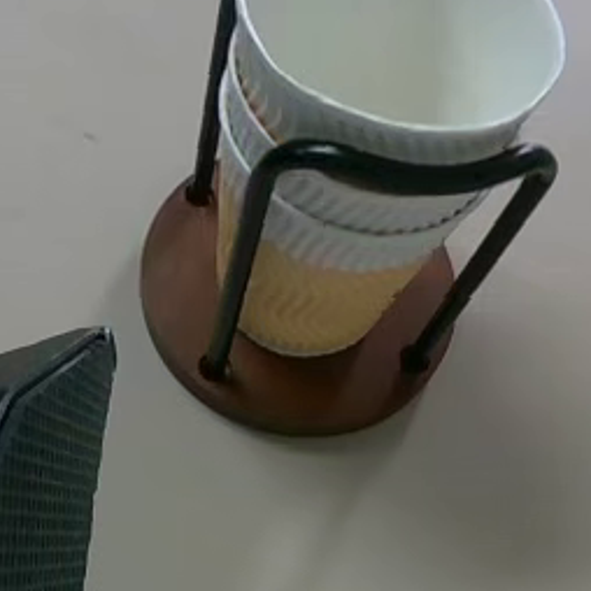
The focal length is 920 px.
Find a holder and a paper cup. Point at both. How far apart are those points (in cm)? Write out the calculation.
Holder: pixel (333, 394), depth ≈ 28.1 cm
Paper cup: pixel (401, 38), depth ≈ 24.3 cm
Offset in the image plane ≈ 10.1 cm
Depth offset = 28.1 - 24.3 = 3.8 cm
Distance = √(offset in the image plane² + depth offset²) = √(10.1² + 3.8²) = 10.8 cm
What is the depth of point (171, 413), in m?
0.281
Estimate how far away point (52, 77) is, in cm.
33.7
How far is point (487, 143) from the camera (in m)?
0.196
